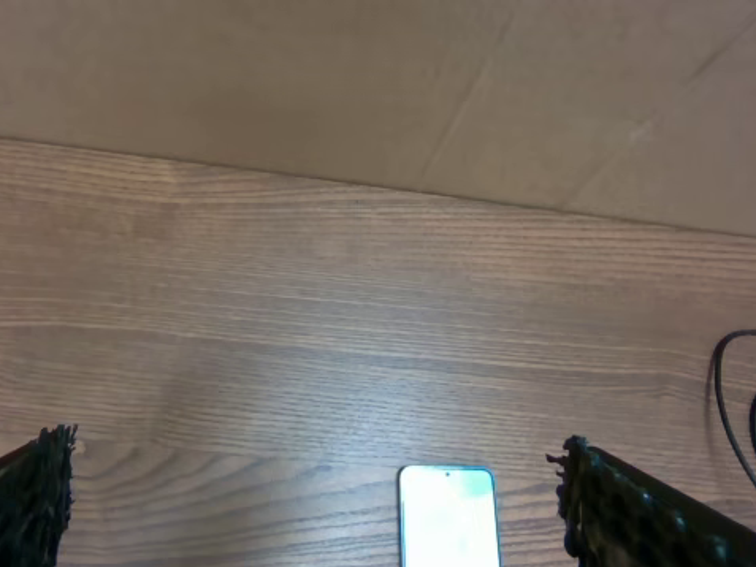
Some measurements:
Does the phone lie closer than 20 centimeters to the tips of the claw?
(a) No
(b) Yes
=> a
